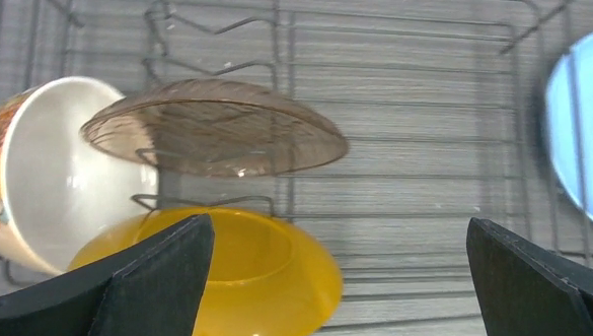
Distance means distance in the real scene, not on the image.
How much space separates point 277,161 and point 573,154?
261mm

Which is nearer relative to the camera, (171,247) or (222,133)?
(171,247)

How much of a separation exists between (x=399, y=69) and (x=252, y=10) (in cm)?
13.5

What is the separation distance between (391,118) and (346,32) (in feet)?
0.28

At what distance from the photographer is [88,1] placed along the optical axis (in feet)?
1.23

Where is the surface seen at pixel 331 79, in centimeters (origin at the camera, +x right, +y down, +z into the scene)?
(3.1, -7.4, 37.0)

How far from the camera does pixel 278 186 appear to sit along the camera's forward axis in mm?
353

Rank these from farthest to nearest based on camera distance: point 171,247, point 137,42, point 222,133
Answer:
point 137,42 > point 222,133 > point 171,247

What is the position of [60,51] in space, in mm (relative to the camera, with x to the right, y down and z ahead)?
(-183, -91, 365)

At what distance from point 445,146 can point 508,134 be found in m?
0.06

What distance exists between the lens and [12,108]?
0.23 metres

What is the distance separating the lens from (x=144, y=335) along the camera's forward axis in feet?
0.34

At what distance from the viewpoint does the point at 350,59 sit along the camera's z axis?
0.37 metres

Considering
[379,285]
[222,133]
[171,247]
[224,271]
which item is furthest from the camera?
[379,285]

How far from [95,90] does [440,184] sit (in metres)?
0.26

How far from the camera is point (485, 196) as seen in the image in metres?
0.36

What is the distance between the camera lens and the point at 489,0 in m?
0.39

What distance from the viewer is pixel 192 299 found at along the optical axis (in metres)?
0.13

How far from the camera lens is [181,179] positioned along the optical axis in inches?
13.80

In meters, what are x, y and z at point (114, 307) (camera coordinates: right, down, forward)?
(-0.036, 0.028, 0.091)

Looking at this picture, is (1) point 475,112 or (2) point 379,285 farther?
(1) point 475,112

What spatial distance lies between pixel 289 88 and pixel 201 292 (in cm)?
24.9
